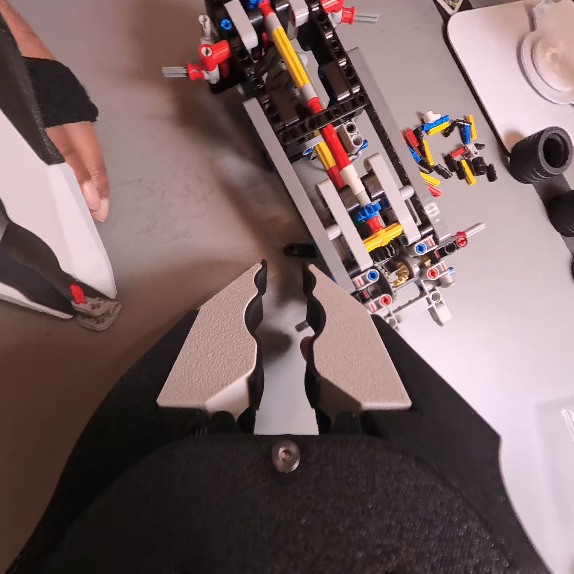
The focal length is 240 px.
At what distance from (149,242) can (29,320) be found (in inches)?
2.88

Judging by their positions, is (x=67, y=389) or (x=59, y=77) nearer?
(x=59, y=77)

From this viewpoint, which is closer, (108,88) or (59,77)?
(59,77)

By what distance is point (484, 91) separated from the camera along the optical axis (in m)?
0.232

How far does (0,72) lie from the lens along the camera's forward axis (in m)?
0.074

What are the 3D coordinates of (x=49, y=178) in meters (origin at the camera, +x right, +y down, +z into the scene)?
(-0.088, -0.040, 0.090)

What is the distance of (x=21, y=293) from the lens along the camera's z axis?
10.4 centimetres

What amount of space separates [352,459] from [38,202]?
134 mm

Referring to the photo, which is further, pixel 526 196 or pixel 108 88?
pixel 526 196

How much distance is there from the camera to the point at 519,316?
208 millimetres

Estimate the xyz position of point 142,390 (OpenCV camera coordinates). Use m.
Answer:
(-0.040, 0.028, 0.066)

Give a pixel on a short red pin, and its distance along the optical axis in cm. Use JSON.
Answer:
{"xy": [76, 294], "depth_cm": 12.4}

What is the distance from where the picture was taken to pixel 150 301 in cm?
14.6

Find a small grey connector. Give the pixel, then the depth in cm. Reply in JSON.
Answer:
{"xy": [96, 312], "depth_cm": 13.2}

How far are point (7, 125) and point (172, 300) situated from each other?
0.095m

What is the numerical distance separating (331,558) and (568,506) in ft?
0.976

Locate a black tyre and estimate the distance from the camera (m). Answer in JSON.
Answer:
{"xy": [543, 153], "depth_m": 0.228}

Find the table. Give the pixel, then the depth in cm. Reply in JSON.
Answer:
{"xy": [174, 192], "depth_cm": 15.8}

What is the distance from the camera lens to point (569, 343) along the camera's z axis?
21.6 cm

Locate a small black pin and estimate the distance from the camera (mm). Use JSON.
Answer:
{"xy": [299, 249], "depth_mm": 163}

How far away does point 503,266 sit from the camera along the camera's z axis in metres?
0.212

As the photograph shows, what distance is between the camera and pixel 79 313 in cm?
13.3
